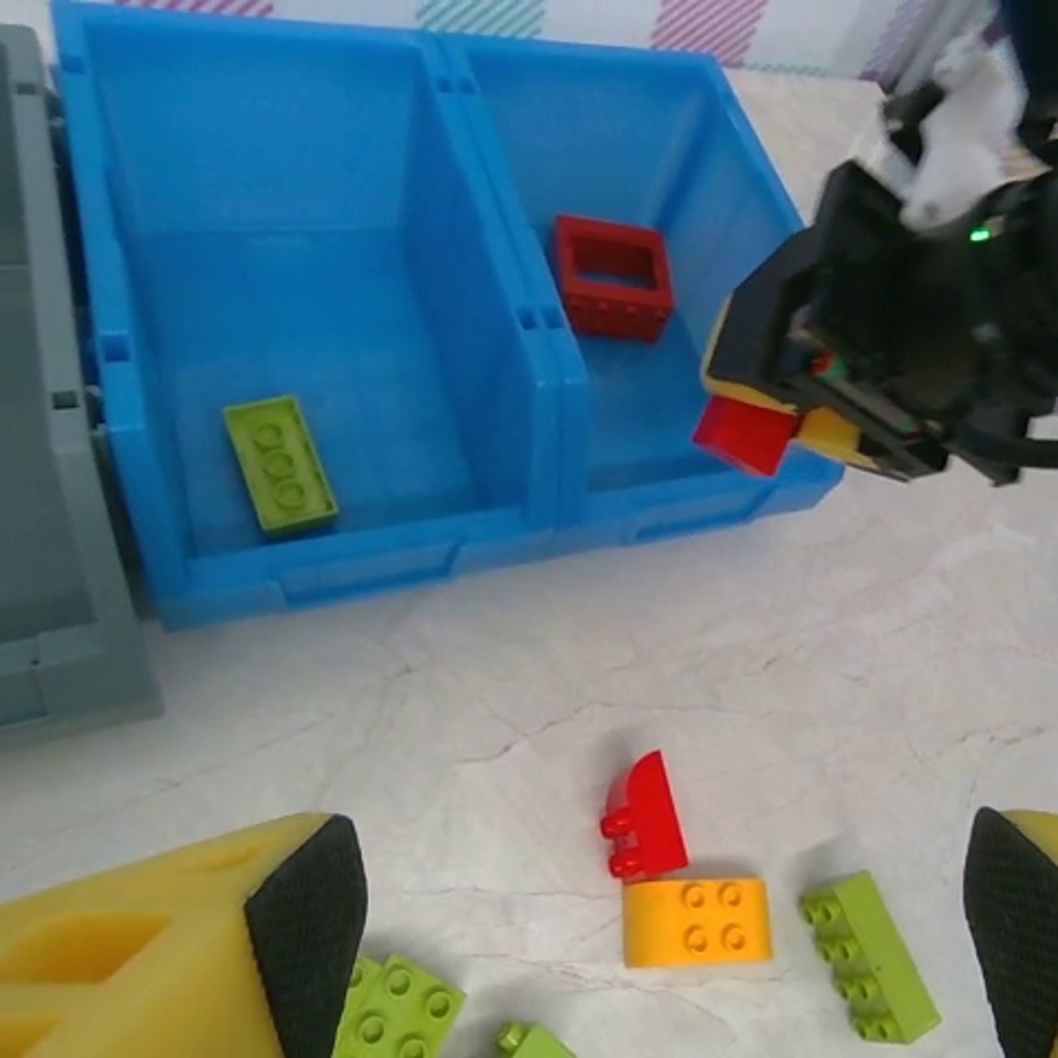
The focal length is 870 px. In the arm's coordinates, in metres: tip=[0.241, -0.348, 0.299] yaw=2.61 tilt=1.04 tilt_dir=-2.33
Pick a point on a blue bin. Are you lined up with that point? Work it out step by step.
Blue bin: at (538, 419)
Spot straight below the gripper: (399, 992)
Offset right in the image ~ 0.017 m
Offset up in the image ~ 0.192 m
Image right, in the arm's axes = (cos(yaw), sin(yaw)) = (cos(2.61), sin(2.61)) = (-0.862, 0.507)
Image up, in the arm's axes = (-sin(yaw), cos(yaw)) = (-0.507, -0.862)
Move = offset right * image right + offset up * image up = 0.017 * (-0.862, 0.507) + 0.192 * (-0.507, -0.862) = (-0.112, -0.157) m
Goal = tip + move = (0.241, -0.348) + (-0.112, -0.157) = (0.129, -0.505) m
Distance to move = sqrt((-0.112)**2 + (-0.157)**2) = 0.193 m
Lined up (within 0.02 m)? 0.193 >= 0.02, so no
